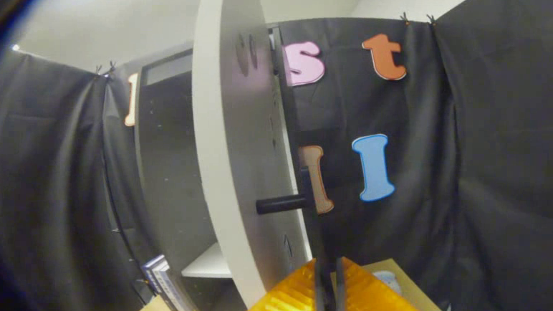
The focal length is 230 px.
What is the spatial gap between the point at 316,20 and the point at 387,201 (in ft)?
3.31

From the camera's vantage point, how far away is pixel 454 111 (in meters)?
0.81

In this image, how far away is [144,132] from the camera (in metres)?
0.52

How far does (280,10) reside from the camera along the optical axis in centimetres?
211.7

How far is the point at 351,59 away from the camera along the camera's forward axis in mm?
903

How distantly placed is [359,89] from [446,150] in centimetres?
48.4

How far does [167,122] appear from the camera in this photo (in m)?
0.64

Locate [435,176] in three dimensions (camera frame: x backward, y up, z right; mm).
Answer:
(-819, -96, 659)

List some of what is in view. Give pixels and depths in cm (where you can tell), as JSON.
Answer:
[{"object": "white shelf board", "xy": [210, 264], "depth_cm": 55.6}, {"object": "short black cylindrical handle", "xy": [281, 203]}]

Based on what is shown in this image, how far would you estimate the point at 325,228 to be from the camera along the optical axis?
34.59 inches

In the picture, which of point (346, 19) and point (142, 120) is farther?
point (346, 19)

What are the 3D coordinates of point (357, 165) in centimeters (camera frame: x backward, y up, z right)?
(-87.2, -4.5, 31.4)

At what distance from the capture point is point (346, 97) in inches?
35.28

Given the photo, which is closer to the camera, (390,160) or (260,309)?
(260,309)

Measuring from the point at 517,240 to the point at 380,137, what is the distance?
2.415 feet

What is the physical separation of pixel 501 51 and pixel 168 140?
1.20 metres

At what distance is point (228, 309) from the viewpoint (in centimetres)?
55.5
